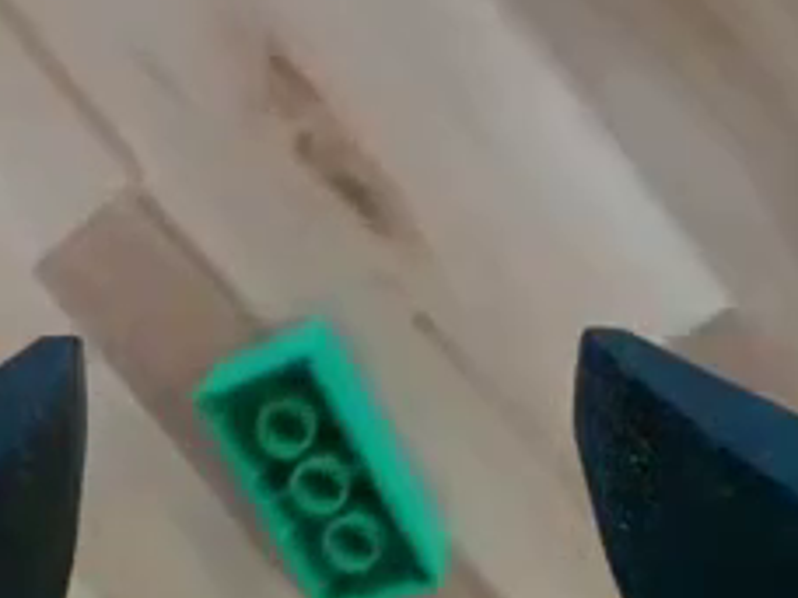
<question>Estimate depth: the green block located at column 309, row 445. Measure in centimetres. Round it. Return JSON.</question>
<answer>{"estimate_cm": 26}</answer>
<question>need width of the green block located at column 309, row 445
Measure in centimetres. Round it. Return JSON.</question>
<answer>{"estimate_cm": 4}</answer>
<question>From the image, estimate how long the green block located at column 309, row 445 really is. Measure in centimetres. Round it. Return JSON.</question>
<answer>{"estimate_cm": 7}</answer>
